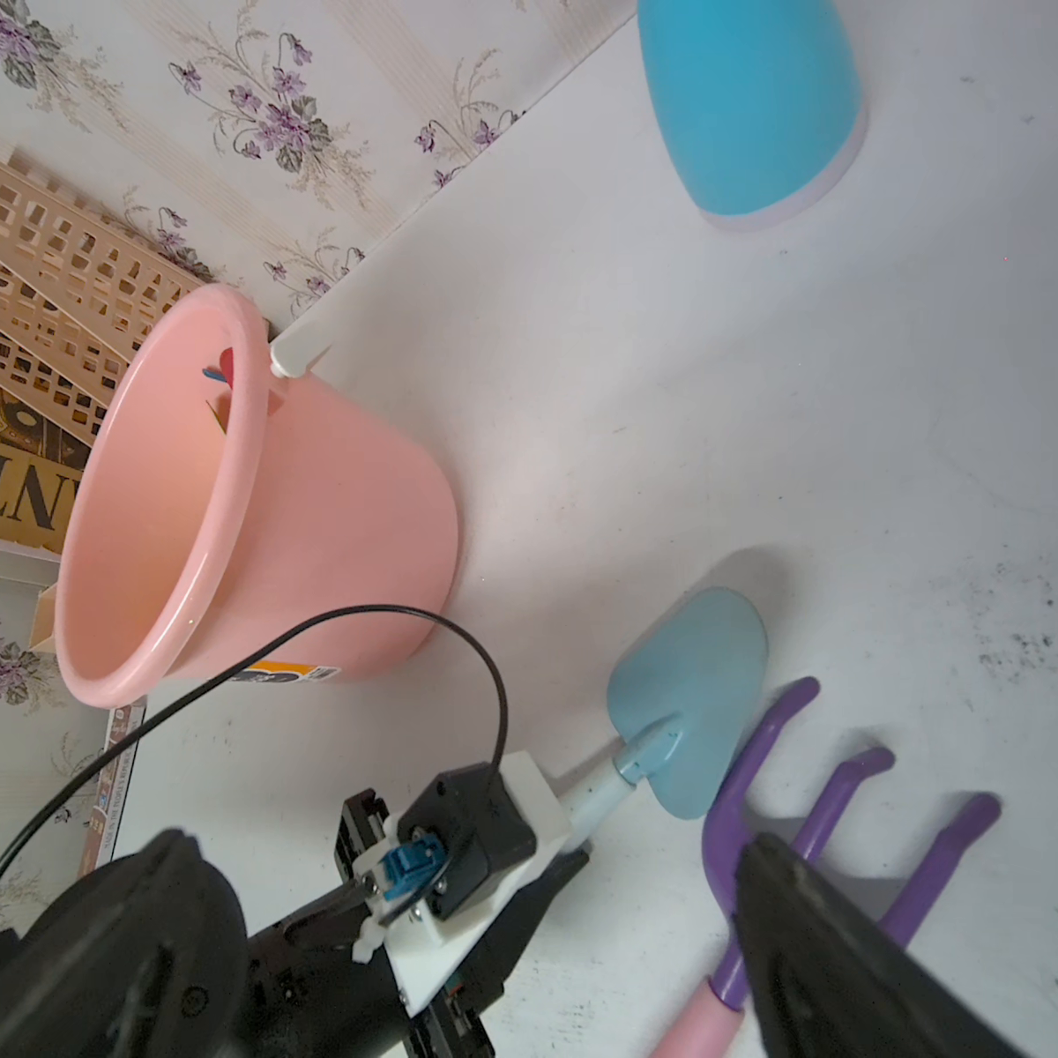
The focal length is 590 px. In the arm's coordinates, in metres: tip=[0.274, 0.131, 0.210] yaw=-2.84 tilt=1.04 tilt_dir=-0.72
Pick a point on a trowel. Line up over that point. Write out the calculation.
Trowel: at (688, 696)
Going straight down, the gripper lands at: (797, 808)
Gap right in the picture ~ -0.036 m
Gap up in the picture ~ 0.044 m
Picture right, in the arm's axes = (cos(yaw), sin(yaw)) = (cos(-2.84), sin(-2.84)) = (-0.955, -0.297)
Picture up, in the arm's axes = (-sin(yaw), cos(yaw)) = (0.297, -0.955)
Move = gap right * picture right + gap up * picture up = -0.036 * (-0.955, -0.297) + 0.044 * (0.297, -0.955) = (0.047, -0.031) m
Target = tip + move = (0.274, 0.131) + (0.047, -0.031) = (0.321, 0.100) m
Length of the move = sqrt(0.047**2 + (-0.031)**2) = 0.056 m
Lined up already (within 0.02 m)? 0.056 >= 0.02, so no
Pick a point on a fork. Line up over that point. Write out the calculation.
Fork: at (836, 805)
Going straight down, the gripper lands at: (797, 808)
Gap right in the picture ~ 0.019 m
Gap up in the picture ~ 0.003 m
Picture right, in the arm's axes = (cos(yaw), sin(yaw)) = (cos(-2.84), sin(-2.84)) = (-0.955, -0.297)
Picture up, in the arm's axes = (-sin(yaw), cos(yaw)) = (0.297, -0.955)
Move = gap right * picture right + gap up * picture up = 0.019 * (-0.955, -0.297) + 0.003 * (0.297, -0.955) = (-0.017, -0.009) m
Target = tip + move = (0.274, 0.131) + (-0.017, -0.009) = (0.257, 0.122) m
Length of the move = sqrt((-0.017)**2 + (-0.009)**2) = 0.019 m
Lined up already (within 0.02 m)? 0.019 < 0.02, so yes
